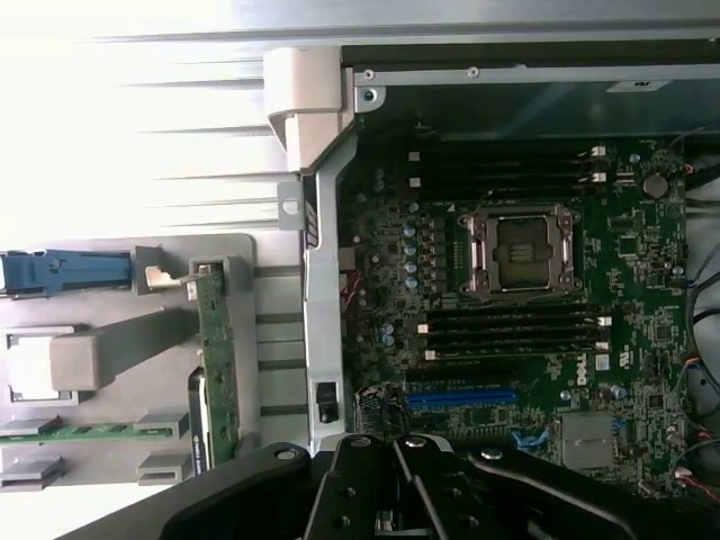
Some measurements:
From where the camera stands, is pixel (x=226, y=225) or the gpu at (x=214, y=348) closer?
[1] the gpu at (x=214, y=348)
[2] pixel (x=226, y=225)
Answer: 1
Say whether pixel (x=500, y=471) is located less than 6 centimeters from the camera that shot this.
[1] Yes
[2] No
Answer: 2
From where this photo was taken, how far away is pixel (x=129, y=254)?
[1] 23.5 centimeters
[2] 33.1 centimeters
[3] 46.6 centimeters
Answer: 2
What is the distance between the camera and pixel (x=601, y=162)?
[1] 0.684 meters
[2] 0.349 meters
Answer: 2
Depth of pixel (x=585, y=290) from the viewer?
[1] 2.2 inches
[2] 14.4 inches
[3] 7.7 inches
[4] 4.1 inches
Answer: 2
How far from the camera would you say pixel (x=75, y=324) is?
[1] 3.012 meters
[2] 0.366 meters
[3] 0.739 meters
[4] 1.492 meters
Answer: 2
